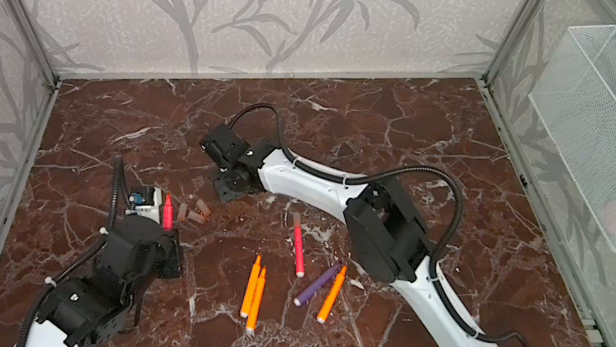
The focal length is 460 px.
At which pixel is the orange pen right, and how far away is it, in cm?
(327, 306), 84.9 cm
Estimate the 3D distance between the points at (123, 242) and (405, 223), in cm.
37.5
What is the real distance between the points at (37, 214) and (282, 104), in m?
0.619
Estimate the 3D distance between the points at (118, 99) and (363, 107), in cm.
63.0
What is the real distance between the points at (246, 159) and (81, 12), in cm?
63.9
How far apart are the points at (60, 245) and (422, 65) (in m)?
1.005
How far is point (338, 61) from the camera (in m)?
1.257
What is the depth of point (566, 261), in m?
0.962
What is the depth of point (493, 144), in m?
1.105
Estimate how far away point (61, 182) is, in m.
1.034
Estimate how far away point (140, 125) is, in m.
1.136
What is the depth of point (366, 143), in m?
1.111
